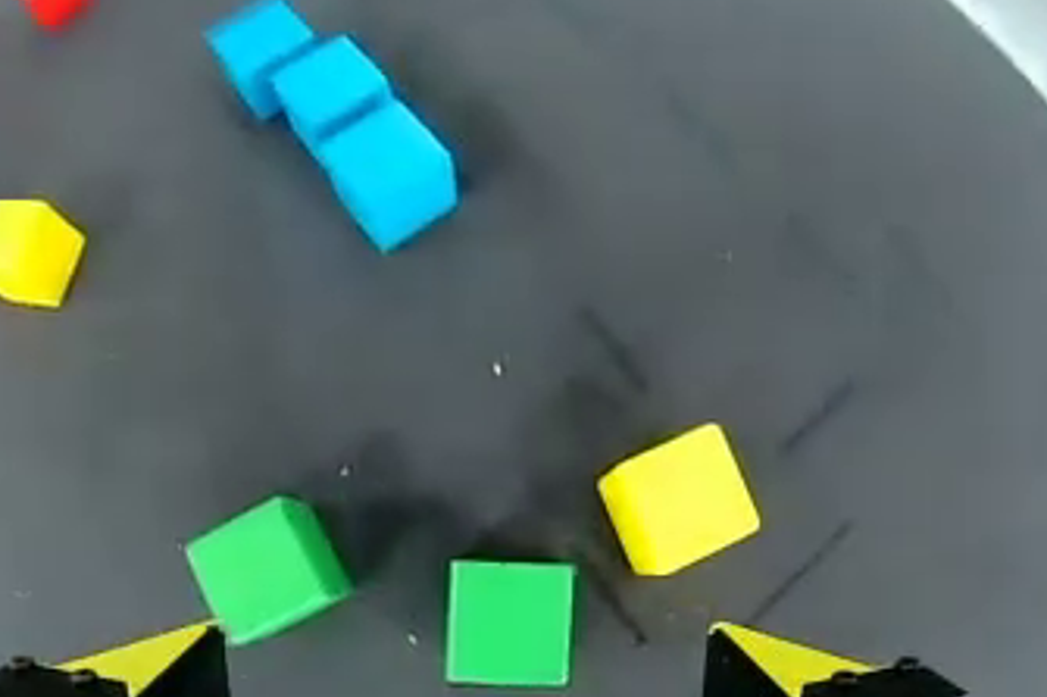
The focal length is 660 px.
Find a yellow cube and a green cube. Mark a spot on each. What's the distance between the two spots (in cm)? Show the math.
Yellow cube: at (679, 504), depth ≈ 15.7 cm
Green cube: at (270, 573), depth ≈ 15.5 cm
Gap in the image plane ≈ 10.3 cm
Depth gap = 15.7 − 15.5 = 0.2 cm
Distance = √(gap in the image plane² + depth gap²) = √(10.3² + 0.2²) = 10.3 cm
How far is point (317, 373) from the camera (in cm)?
19.8
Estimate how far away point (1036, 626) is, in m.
0.171
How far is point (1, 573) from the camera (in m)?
0.184
